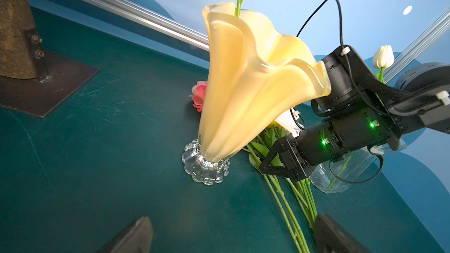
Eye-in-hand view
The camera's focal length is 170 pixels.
Q: Swinging the camera to the right, is the dark base plate near column 34, row 97 lost from view earlier or later than the middle of the current shot?
A: earlier
Q: Which way should the camera turn, right or left, for the dark base plate near column 34, row 97 to leave the frame before whatever is at the centre of the current view does?
A: right
